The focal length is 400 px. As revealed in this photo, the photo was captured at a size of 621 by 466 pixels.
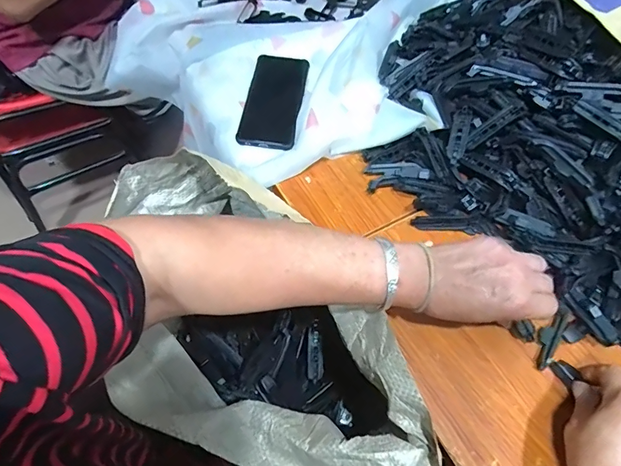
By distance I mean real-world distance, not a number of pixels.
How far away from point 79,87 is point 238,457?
735 millimetres

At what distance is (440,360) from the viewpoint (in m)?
0.391

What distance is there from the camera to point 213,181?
1.745 feet

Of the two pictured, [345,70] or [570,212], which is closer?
[570,212]

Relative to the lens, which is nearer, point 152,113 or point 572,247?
point 572,247

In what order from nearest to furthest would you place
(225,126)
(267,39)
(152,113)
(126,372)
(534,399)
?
(534,399) → (126,372) → (225,126) → (267,39) → (152,113)

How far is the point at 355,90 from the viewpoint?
1.868 feet

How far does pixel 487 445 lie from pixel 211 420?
0.821 ft

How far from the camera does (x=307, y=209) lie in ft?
1.624

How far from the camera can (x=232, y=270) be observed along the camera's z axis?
29.1cm

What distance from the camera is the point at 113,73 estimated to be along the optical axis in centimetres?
61.6

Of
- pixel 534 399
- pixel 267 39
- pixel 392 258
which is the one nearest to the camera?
pixel 392 258

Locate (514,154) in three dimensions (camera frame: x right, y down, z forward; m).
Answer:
(0.227, -0.087, 0.447)

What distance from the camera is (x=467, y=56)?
0.502 m

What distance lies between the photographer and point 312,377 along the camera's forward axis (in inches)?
19.61

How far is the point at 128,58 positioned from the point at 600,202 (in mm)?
652

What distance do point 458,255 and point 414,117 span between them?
0.668ft

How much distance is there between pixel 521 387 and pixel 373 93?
0.421m

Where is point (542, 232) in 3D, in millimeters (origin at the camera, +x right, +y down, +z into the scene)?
(244, -1, 423)

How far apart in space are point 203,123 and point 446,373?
44.1cm

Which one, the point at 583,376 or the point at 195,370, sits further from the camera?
the point at 195,370

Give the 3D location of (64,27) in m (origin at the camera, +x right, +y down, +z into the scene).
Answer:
(-0.441, -0.369, 0.721)

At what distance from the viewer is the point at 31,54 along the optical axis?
72.4 cm
